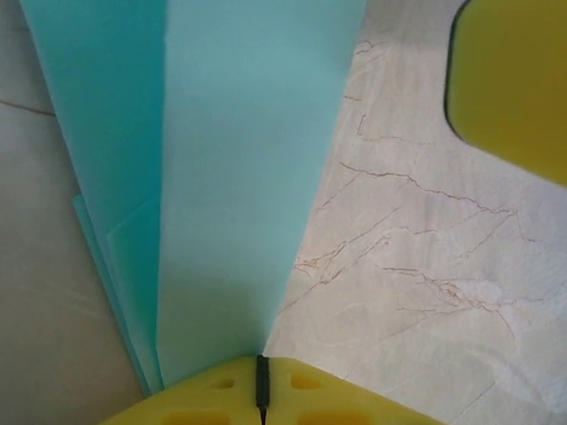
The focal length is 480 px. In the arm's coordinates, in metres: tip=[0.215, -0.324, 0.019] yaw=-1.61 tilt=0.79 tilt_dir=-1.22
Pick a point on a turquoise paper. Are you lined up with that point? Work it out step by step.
Turquoise paper: at (195, 34)
Where the gripper would land if lowered straight down: (250, 377)
Gap right in the picture ≈ -0.014 m
Gap up in the picture ≈ 0.063 m
Picture right, in the arm's axes = (cos(yaw), sin(yaw)) = (cos(-1.61), sin(-1.61)) = (-0.039, -0.999)
Picture up, in the arm's axes = (-sin(yaw), cos(yaw)) = (0.999, -0.039)
Move = gap right × picture right + gap up × picture up = -0.014 × (-0.039, -0.999) + 0.063 × (0.999, -0.039) = (0.063, 0.012) m
Goal = tip + move = (0.215, -0.324) + (0.063, 0.012) = (0.278, -0.312) m
Length of the move = √(0.063² + 0.012²) = 0.064 m
Lined up (within 0.02 m)? 0.064 ≥ 0.02, so no
